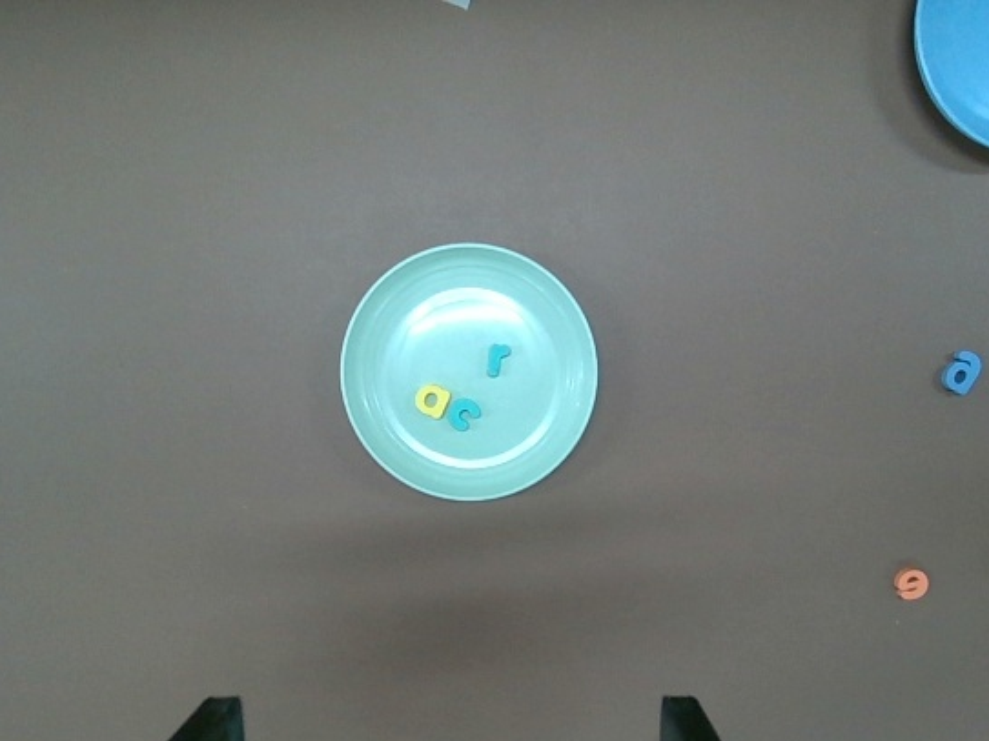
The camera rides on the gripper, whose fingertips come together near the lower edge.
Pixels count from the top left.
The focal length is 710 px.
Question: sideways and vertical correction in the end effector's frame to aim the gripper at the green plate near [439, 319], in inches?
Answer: 1.5 left, 5.0 up

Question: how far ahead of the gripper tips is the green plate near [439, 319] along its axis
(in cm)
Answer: 40.5

